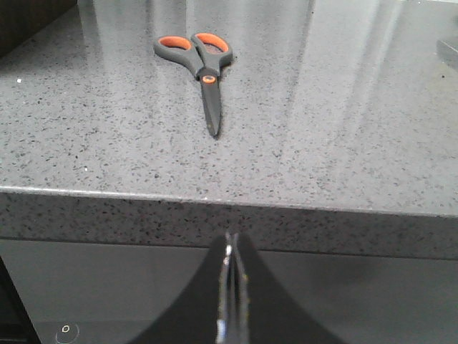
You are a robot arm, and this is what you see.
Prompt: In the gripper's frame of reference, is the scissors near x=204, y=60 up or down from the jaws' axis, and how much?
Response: 4.6 centimeters up

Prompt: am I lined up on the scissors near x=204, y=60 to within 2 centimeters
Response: nope

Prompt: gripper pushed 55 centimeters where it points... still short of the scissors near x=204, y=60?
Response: nope

